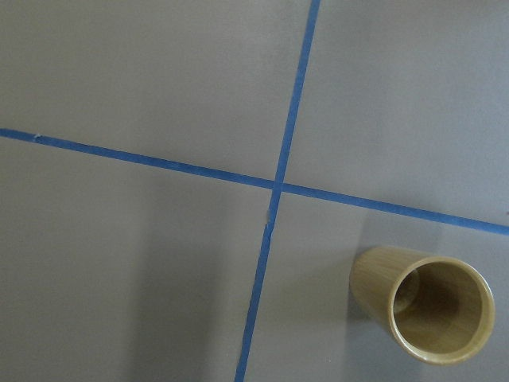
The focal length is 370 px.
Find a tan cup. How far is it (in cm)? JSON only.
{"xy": [432, 302], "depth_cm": 37.3}
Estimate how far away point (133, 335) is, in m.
0.413
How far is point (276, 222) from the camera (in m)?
0.419
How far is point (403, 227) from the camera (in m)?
0.416
